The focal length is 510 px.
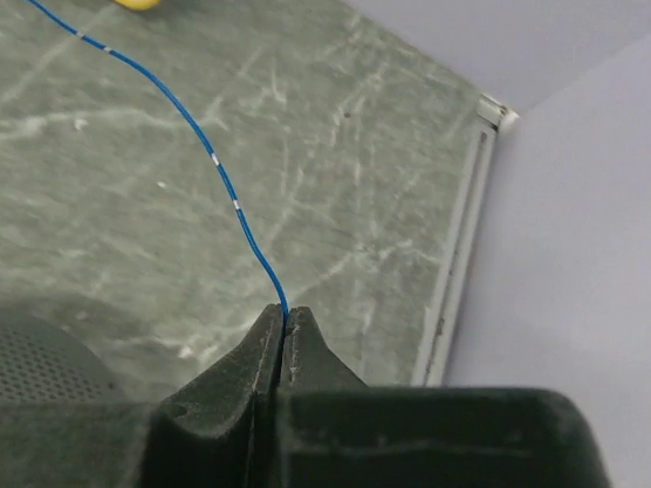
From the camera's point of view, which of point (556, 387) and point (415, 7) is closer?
point (556, 387)

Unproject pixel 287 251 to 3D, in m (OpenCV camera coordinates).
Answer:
(-0.033, 0.006, 0.434)

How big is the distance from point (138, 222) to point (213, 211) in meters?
0.06

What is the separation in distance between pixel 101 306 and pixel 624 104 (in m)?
0.47

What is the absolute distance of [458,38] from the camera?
0.54m

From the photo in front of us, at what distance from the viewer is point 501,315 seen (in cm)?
48.3

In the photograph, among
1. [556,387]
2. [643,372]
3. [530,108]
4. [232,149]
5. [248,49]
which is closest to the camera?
[643,372]

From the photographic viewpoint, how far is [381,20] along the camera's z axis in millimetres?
542

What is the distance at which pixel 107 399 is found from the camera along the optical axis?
0.29m

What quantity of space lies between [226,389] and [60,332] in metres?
0.25

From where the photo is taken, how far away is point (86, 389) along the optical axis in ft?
0.94

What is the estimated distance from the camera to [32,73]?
38.3cm

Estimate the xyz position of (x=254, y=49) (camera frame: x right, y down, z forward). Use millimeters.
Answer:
(-66, -180, 472)

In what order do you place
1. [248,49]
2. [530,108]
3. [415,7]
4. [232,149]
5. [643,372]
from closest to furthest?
[643,372]
[232,149]
[248,49]
[415,7]
[530,108]

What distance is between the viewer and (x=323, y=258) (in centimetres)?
44.7

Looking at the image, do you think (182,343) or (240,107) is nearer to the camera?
(182,343)

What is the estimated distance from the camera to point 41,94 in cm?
38.2

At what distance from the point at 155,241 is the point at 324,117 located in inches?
7.89

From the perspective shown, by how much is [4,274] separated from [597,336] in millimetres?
427

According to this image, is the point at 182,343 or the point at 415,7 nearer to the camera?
the point at 182,343

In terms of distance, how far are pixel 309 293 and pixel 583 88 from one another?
350 millimetres

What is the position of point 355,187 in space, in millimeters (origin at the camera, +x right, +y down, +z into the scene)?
(27, -52, 479)

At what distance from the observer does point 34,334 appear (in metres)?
0.28
